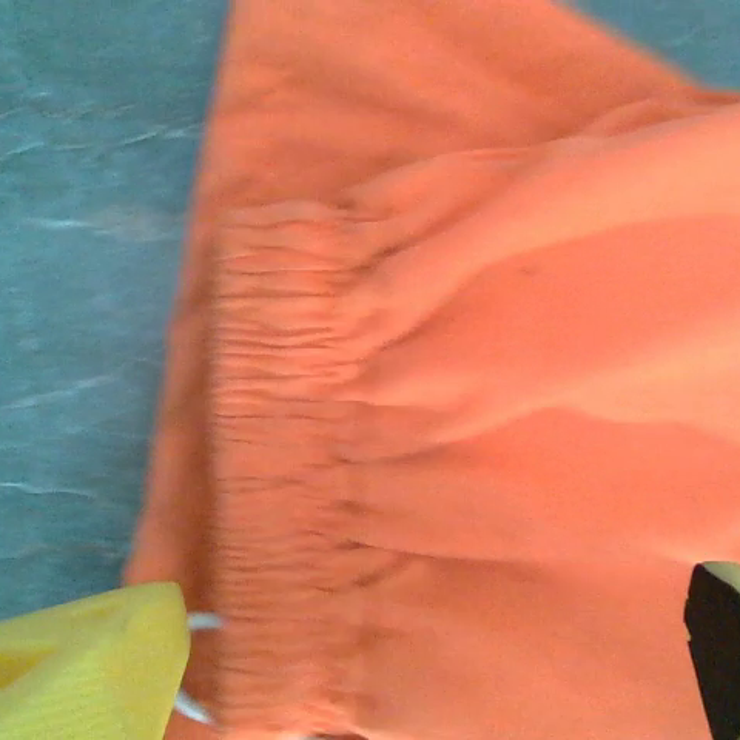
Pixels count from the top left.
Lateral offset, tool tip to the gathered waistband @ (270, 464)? left by 4.5 cm
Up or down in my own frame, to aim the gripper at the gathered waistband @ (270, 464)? down
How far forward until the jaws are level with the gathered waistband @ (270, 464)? roughly 7.0 cm
